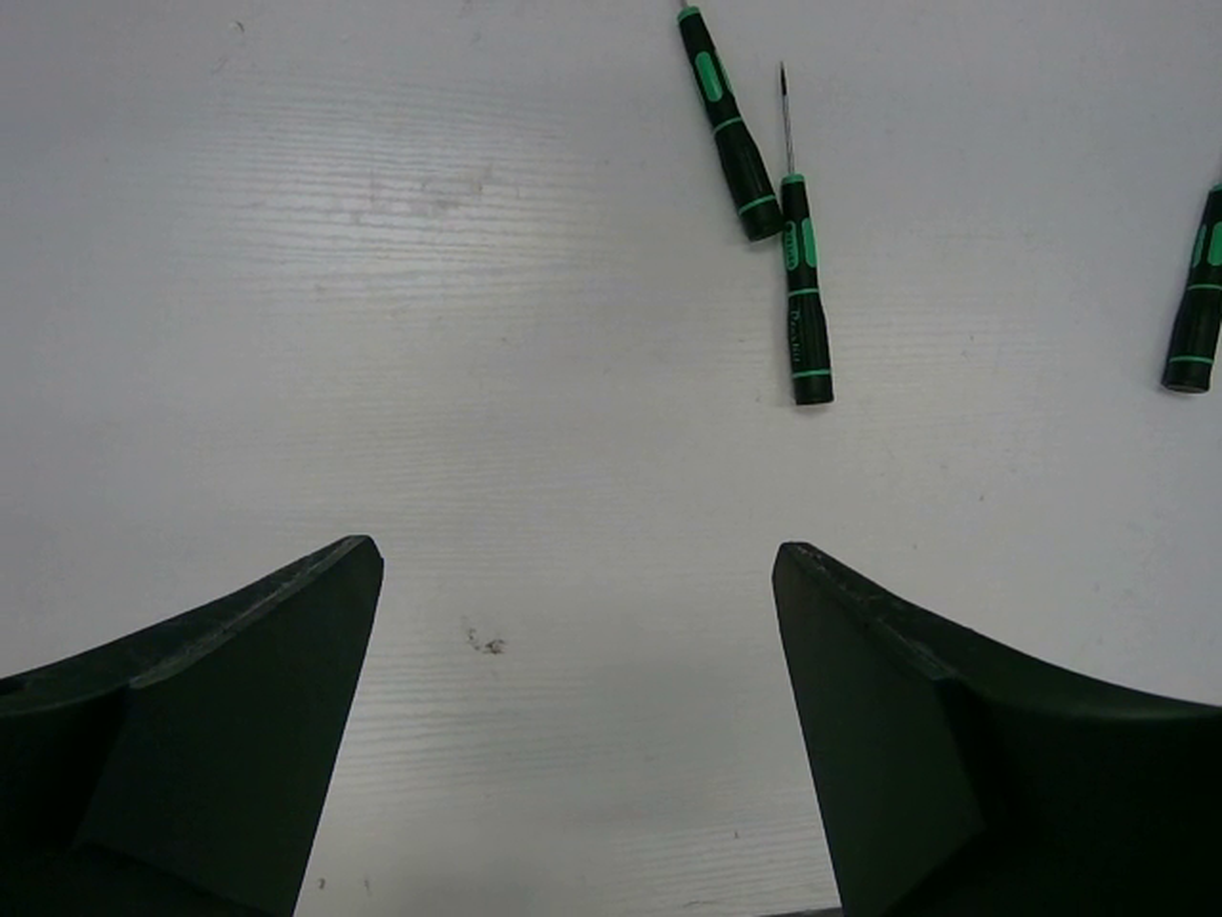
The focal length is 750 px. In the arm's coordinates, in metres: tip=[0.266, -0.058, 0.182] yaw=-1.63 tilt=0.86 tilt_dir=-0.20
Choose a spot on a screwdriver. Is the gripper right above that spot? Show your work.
Screwdriver: at (808, 325)
Spot straight below the gripper: (526, 497)
Error right in the picture ≈ 0.118 m
Error up in the picture ≈ 0.073 m
Picture right, in the arm's axes = (cos(yaw), sin(yaw)) = (cos(-1.63), sin(-1.63)) = (-0.059, -0.998)
Picture up, in the arm's axes = (-sin(yaw), cos(yaw)) = (0.998, -0.059)
Move = error right · picture right + error up · picture up = 0.118 · (-0.059, -0.998) + 0.073 · (0.998, -0.059) = (0.066, -0.122) m
New position = tip + move = (0.266, -0.058) + (0.066, -0.122) = (0.332, -0.180) m
Distance to move = √(0.066² + (-0.122)²) = 0.139 m
Lined up (within 0.02 m)? 0.139 ≥ 0.02, so no
